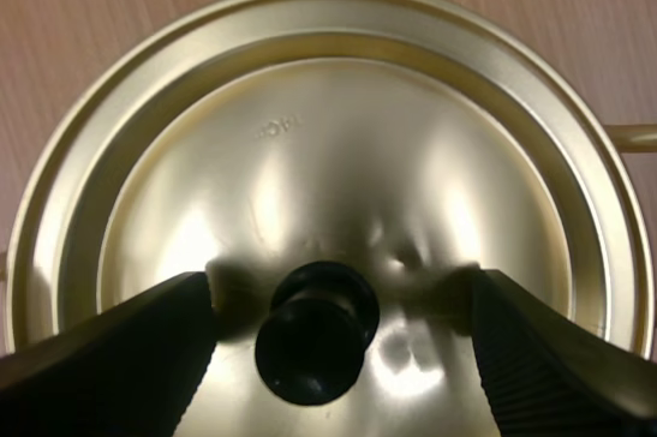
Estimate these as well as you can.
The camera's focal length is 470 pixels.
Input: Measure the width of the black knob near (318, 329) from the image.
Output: ~2.2 centimeters
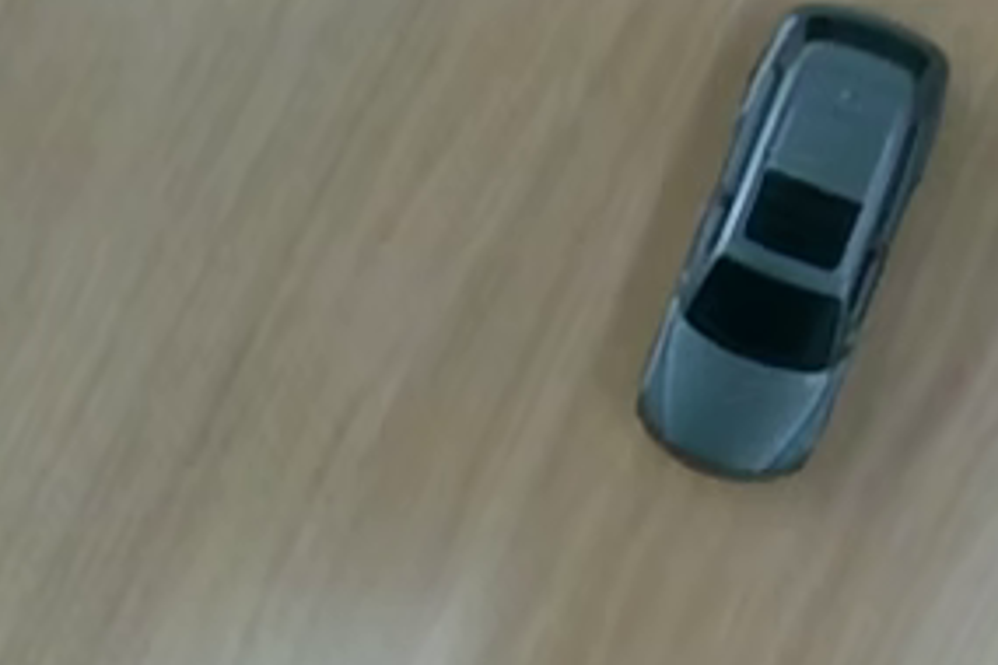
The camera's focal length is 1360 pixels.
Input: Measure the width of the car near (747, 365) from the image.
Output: ~2.6 centimeters
